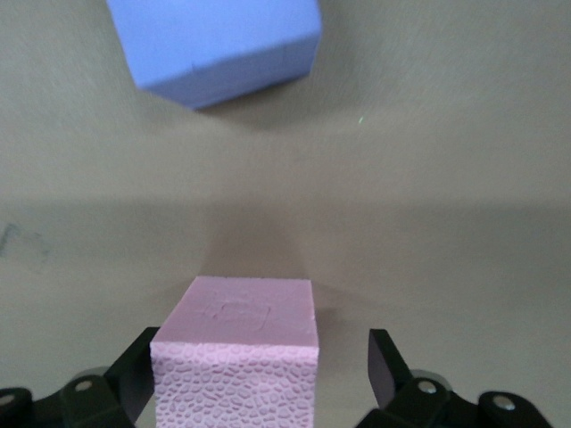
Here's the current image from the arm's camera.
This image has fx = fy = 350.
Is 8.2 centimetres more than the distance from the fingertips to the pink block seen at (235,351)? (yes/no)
Yes.
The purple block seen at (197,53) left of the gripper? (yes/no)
Yes.
